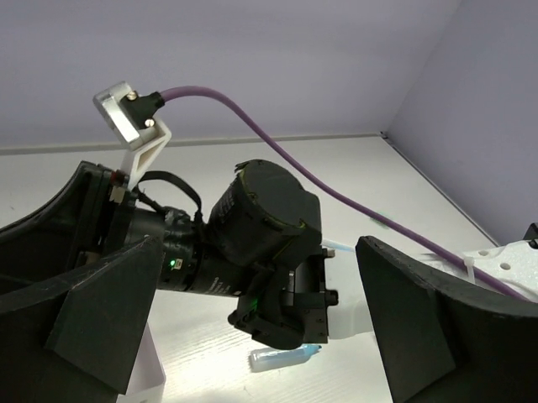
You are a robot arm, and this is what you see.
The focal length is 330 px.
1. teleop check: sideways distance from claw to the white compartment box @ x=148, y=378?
12.9 centimetres to the left
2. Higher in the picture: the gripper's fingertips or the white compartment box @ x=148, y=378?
the gripper's fingertips
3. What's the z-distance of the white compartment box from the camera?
35.7 centimetres
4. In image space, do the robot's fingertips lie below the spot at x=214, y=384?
no
